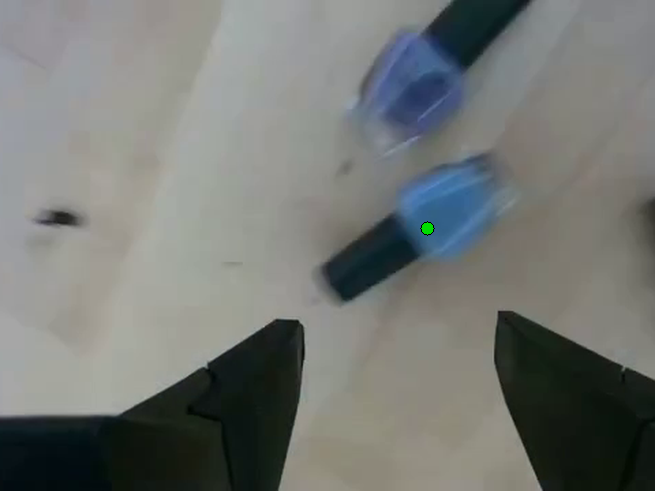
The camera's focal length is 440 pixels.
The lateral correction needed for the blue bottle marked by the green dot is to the right.
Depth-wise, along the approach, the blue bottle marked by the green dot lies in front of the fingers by 31 mm.
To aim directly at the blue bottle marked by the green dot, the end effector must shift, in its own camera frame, up.
